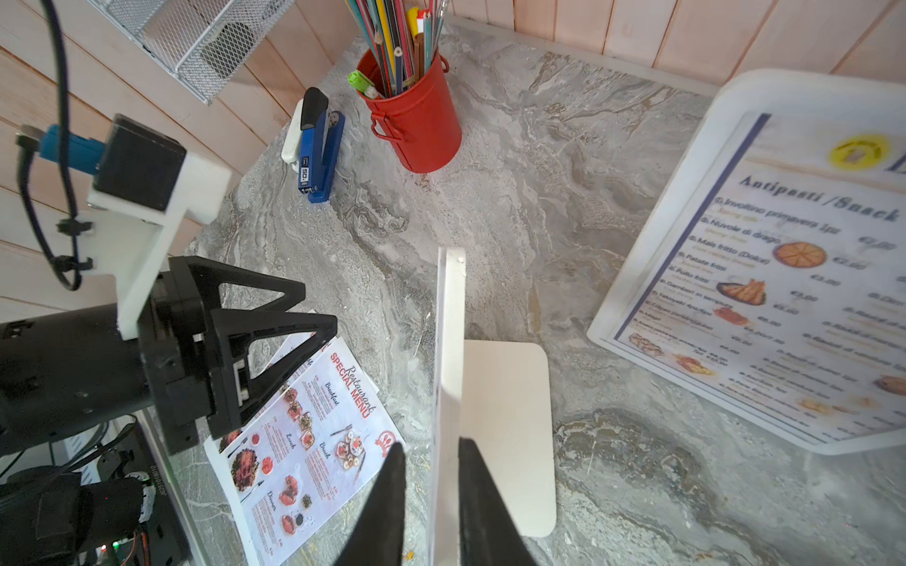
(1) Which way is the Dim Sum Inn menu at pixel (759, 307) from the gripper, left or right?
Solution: right
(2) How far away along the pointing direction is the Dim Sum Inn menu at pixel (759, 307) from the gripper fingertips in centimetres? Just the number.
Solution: 9.3
